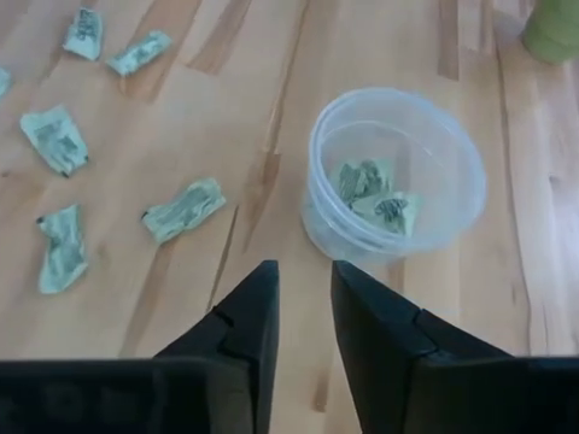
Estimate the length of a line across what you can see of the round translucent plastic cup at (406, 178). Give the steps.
Real size ≈ 10.2 cm
Endpoints: (309, 169), (485, 187)
Size in the image = √((485 - 309)² + (187 - 169)²) = 177 px
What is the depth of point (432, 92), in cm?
37.2
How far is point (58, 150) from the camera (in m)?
0.279
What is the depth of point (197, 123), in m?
0.313
